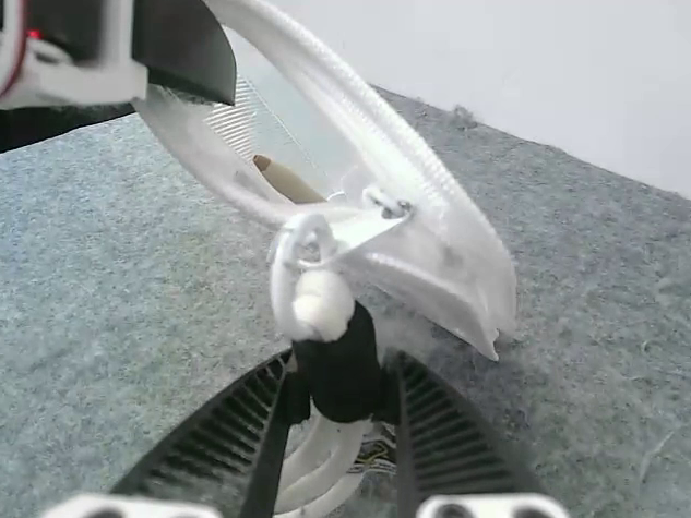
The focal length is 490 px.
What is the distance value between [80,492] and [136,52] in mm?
203

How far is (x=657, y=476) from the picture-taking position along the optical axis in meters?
0.214

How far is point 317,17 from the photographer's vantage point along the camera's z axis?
0.622 meters

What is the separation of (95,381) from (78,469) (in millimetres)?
50

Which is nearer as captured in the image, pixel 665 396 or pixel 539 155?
pixel 665 396

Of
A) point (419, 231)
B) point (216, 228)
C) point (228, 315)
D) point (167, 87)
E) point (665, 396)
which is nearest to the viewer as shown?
point (167, 87)

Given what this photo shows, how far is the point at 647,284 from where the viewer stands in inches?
12.26

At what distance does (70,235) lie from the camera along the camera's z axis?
37.0 cm

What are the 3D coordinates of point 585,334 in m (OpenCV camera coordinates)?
(0.138, 0.043, 0.281)

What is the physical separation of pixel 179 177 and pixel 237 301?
170mm

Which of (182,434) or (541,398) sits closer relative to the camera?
(182,434)

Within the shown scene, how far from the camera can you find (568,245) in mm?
345

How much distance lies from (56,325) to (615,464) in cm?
31.1

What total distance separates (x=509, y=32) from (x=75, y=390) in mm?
426

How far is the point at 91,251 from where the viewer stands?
13.93 inches

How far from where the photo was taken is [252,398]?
0.109 meters

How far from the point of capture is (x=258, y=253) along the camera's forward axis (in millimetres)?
346

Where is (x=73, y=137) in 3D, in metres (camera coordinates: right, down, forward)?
(-0.266, -0.119, 0.490)

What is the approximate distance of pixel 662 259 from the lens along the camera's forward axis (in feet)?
1.082

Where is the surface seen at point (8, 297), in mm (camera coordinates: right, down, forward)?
(-216, 25, 322)

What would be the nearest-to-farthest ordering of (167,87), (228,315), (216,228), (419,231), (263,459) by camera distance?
1. (263,459)
2. (167,87)
3. (419,231)
4. (228,315)
5. (216,228)

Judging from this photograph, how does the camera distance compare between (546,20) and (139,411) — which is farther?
(546,20)

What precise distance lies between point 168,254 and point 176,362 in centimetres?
10.0
